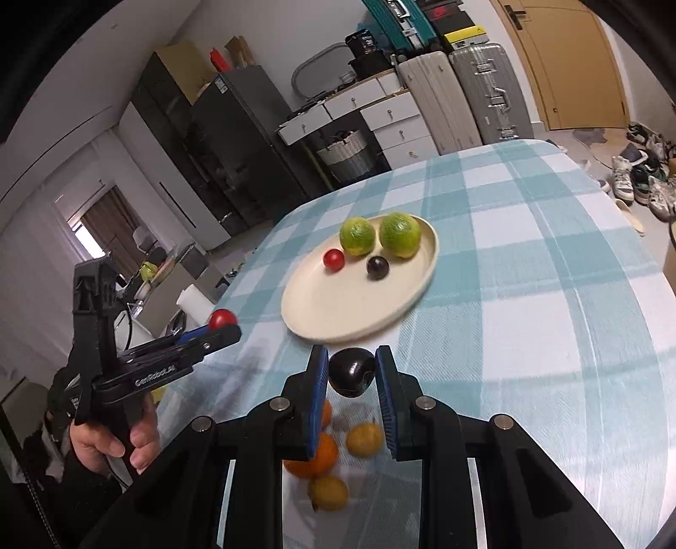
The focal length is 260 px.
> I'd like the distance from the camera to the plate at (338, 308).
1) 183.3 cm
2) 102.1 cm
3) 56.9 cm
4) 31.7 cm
4
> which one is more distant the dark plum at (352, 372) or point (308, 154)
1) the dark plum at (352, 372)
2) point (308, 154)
2
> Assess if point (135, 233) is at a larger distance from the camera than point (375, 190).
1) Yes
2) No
1
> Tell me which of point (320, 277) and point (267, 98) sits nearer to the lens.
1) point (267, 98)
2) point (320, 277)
2
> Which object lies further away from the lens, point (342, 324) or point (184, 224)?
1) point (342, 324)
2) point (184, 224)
2
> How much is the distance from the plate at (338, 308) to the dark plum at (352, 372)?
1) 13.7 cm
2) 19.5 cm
2
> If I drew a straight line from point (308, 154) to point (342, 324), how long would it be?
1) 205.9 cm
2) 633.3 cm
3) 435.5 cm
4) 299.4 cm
1
